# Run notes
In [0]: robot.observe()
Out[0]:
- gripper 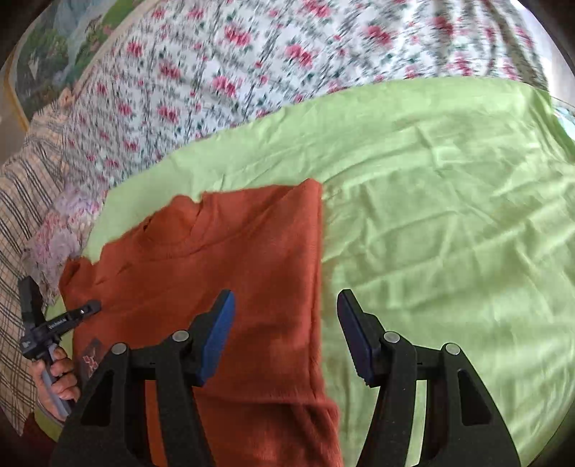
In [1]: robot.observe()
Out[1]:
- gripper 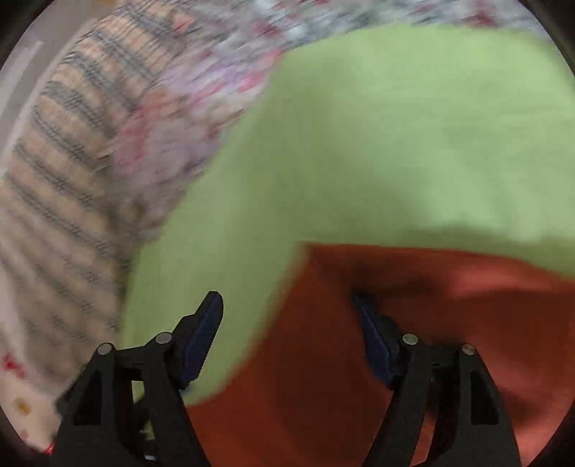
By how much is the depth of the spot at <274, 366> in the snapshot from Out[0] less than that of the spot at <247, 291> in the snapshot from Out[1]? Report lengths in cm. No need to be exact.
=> 5
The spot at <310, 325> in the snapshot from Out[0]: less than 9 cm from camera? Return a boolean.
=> false
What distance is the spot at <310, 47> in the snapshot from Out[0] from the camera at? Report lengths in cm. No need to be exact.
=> 27
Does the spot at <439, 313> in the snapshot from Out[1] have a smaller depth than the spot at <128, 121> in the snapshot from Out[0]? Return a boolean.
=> true
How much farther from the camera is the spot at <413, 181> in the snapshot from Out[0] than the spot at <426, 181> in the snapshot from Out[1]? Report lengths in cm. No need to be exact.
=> 9
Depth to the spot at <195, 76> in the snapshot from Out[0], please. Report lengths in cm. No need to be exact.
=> 31
